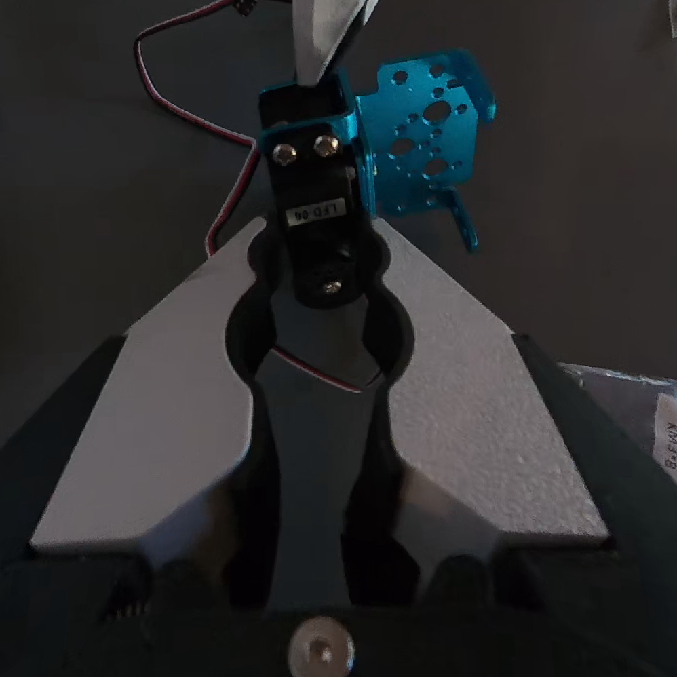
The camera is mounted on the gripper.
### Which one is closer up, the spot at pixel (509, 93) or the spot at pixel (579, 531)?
the spot at pixel (579, 531)

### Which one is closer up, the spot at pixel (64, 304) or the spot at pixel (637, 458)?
the spot at pixel (637, 458)

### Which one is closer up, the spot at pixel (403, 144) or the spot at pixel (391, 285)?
the spot at pixel (391, 285)

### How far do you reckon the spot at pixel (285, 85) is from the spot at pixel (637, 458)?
12.3cm

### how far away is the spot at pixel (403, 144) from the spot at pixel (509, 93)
7.3cm

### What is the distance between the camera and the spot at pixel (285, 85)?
14.4cm

